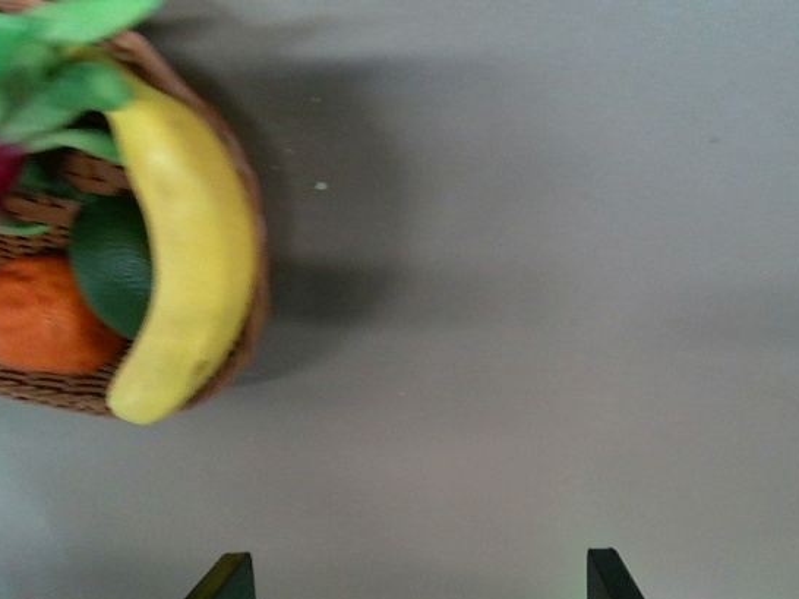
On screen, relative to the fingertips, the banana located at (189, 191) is higher.
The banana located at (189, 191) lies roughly 16.2 cm from the fingertips.
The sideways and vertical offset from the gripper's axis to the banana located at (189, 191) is 9.2 cm to the left and 11.5 cm up.
